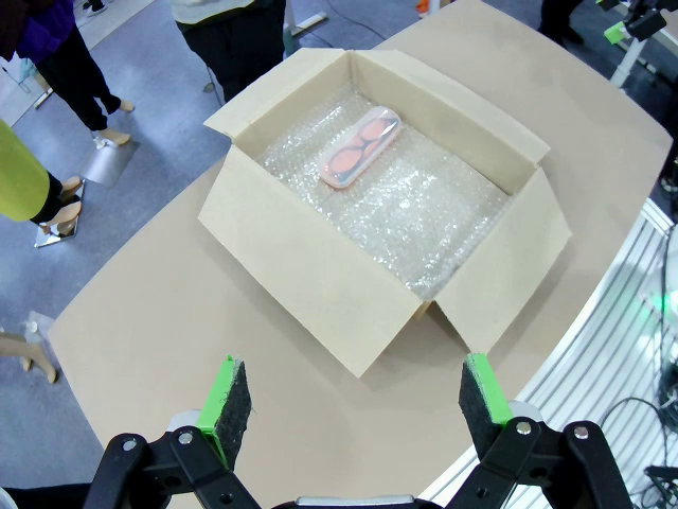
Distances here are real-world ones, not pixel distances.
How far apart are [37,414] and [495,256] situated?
6.767 feet

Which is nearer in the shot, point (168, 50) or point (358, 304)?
point (358, 304)

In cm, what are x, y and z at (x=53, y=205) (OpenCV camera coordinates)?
(-140.3, -27.2, 150.9)

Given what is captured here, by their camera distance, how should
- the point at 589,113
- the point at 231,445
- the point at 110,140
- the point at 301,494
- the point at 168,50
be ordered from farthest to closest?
the point at 168,50 > the point at 110,140 > the point at 589,113 > the point at 301,494 > the point at 231,445

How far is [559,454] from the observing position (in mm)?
82

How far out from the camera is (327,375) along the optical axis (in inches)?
19.51

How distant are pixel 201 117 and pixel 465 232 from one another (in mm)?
1761

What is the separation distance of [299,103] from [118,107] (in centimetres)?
191.3

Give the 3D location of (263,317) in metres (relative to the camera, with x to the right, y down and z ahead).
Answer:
(-0.106, 0.080, 0.531)

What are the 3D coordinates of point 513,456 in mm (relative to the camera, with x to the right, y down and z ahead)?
(44, 49, 81)

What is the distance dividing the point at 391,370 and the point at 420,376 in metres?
0.039

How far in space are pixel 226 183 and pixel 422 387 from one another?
1.285ft

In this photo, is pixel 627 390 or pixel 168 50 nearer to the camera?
pixel 627 390

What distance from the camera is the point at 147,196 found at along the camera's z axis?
1713 mm

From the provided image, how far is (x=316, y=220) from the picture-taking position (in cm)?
46.6

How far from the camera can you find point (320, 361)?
50.3 centimetres

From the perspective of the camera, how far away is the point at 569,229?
0.497 m

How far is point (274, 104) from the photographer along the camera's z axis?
0.549 m

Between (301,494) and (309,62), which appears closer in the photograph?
(301,494)

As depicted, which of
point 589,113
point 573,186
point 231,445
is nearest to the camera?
point 231,445

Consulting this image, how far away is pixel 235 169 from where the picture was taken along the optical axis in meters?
0.519

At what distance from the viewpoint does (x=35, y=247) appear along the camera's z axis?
168.3 centimetres

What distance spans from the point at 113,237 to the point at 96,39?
6.238 feet
